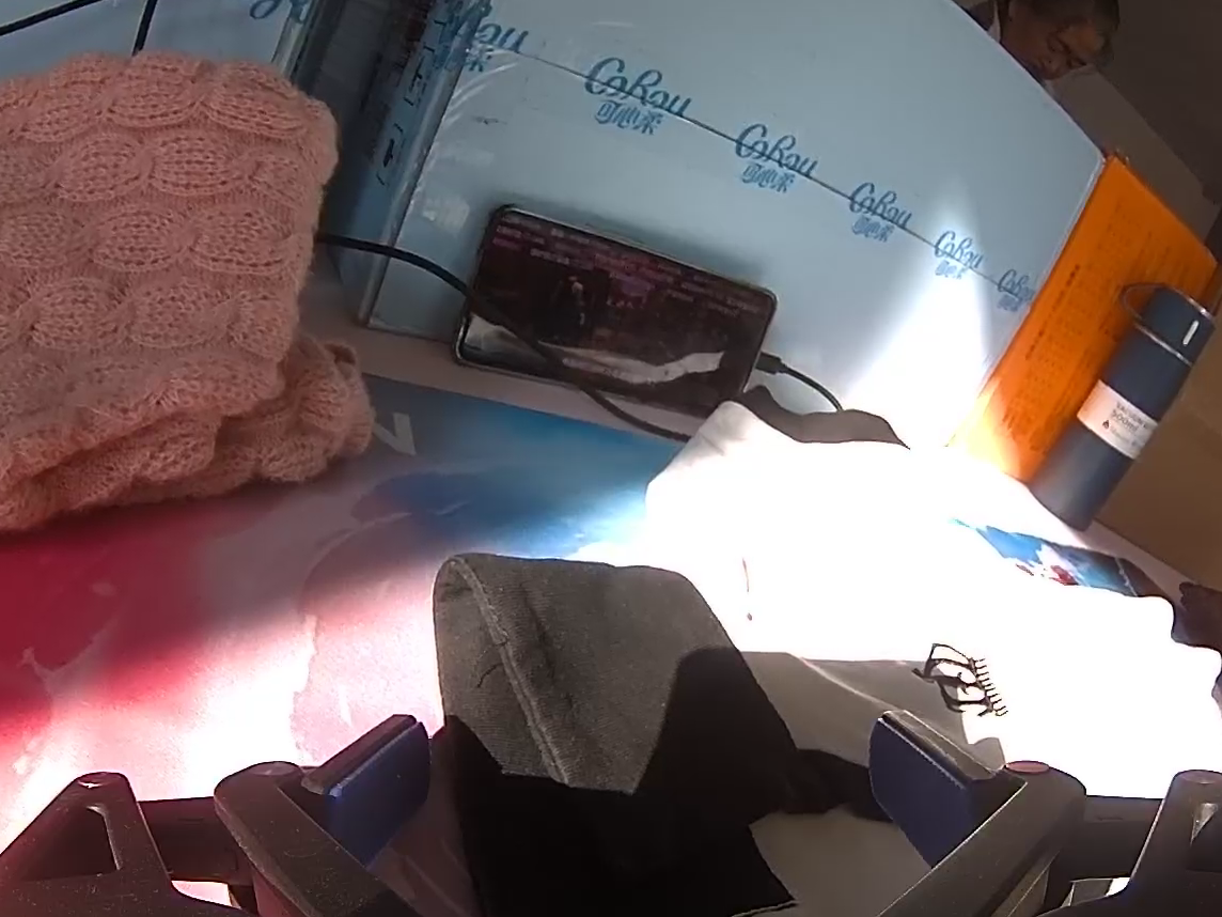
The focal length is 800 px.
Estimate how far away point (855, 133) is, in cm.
37.1
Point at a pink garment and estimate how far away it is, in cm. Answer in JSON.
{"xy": [47, 279], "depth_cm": 14.4}
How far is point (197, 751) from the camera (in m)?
0.131
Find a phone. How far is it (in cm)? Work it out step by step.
Pixel: (663, 332)
Edges: (592, 383), (638, 247)
Span in pixels = sqrt((638 - 592)**2 + (383 - 247)**2) = 144 px
True span ~ 6.6 cm
Distance = focal length * true span / span in pixels = 800 * 6.6 / 144 = 36.7 cm
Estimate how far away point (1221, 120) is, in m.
3.198
